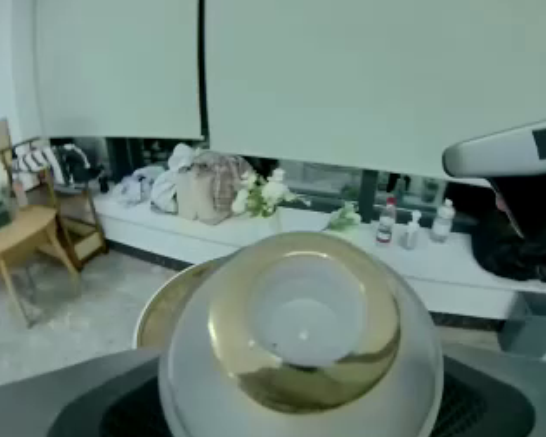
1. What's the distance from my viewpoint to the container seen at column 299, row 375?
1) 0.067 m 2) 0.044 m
1
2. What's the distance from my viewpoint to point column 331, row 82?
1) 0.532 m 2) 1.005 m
2
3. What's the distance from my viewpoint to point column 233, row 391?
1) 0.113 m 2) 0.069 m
2
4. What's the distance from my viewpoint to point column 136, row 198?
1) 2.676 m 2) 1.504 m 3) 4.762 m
2
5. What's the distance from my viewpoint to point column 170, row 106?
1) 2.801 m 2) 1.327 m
2
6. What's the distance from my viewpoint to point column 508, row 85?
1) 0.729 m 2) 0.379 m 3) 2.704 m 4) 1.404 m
1
